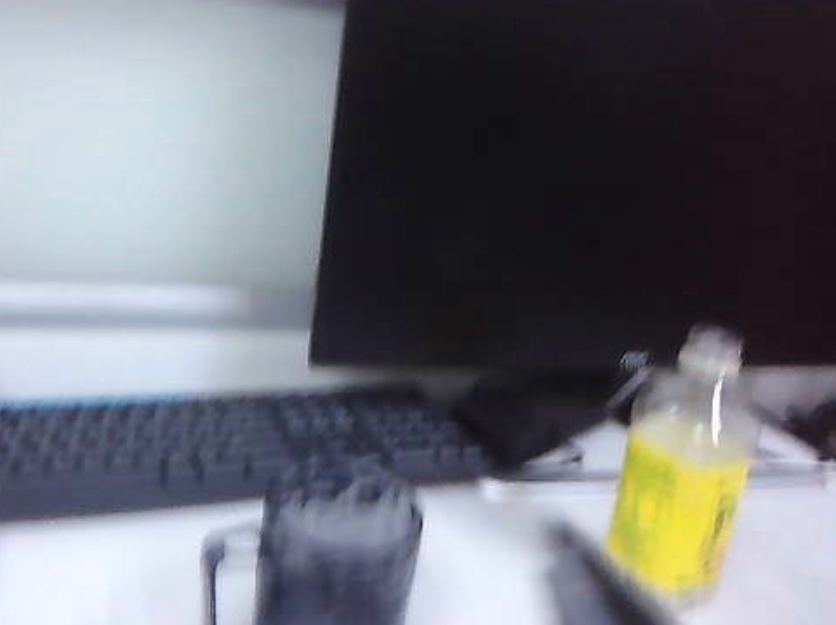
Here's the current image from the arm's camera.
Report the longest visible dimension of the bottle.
0.163 m
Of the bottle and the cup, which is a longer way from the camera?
the bottle
